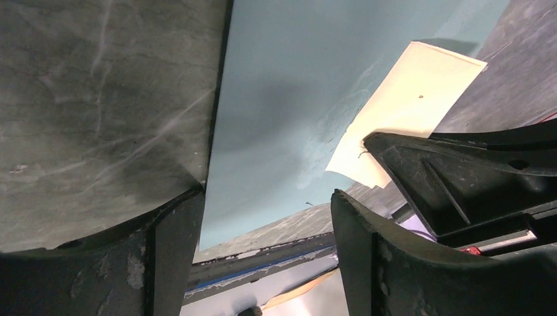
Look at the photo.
how far away is the envelope at pixel column 421, row 97 from the camera in this shot
16.1 centimeters

Estimate depth: the surface at column 256, row 203.
20.0 centimeters

Depth estimate for the surface at column 165, row 235, please.
9.9 centimeters

